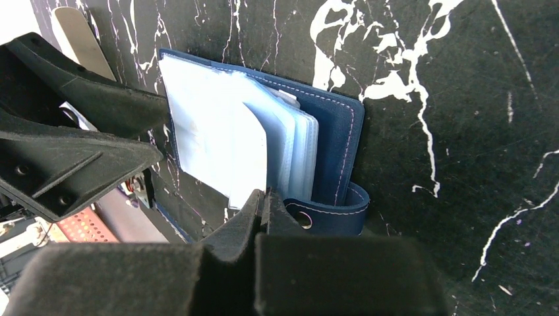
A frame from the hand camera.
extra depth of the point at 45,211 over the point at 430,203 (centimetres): 6
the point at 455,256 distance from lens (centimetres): 12
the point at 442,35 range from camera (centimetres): 9
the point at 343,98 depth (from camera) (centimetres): 12
